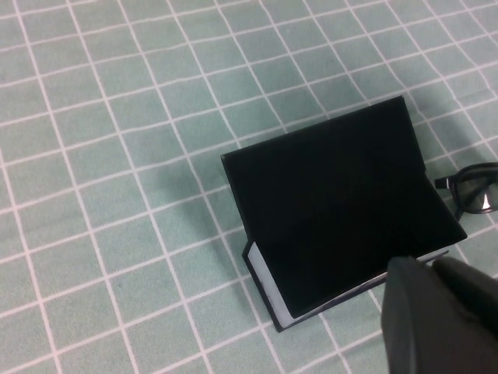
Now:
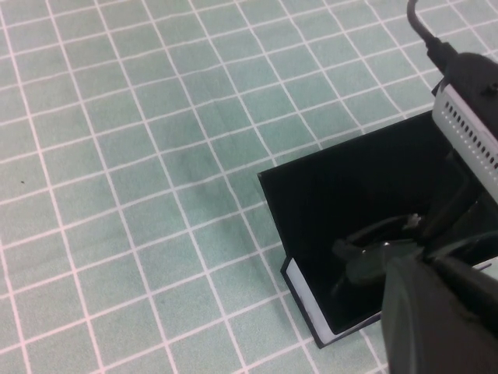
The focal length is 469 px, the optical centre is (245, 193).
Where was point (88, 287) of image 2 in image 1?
[41, 269]
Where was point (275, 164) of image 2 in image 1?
[239, 146]
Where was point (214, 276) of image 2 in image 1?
[174, 259]
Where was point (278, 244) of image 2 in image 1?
[241, 228]
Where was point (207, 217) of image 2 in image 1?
[168, 200]
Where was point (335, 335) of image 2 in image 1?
[294, 319]
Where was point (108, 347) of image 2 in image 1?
[61, 330]
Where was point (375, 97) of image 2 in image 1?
[341, 84]
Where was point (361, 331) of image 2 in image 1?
[320, 315]
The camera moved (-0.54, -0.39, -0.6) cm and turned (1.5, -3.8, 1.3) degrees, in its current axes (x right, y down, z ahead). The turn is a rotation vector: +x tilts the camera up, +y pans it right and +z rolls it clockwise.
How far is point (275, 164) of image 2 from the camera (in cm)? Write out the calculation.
Match in image 1: (239, 146)
Lens distortion: small
With the camera's turn undone = (239, 146) rotated by (-1.5, 3.8, -1.3) degrees = (269, 158)
Shift in x = 269 - 275 = -6 px, too small to triangulate
Depth by eye ≈ 43.9 cm
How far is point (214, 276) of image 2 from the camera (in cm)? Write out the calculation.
Match in image 1: (174, 259)
Lens distortion: small
With the camera's turn undone = (174, 259) rotated by (-1.5, 3.8, -1.3) degrees = (207, 272)
Shift in x = 207 - 214 = -7 px, too small to triangulate
Depth by eye ≈ 38.6 cm
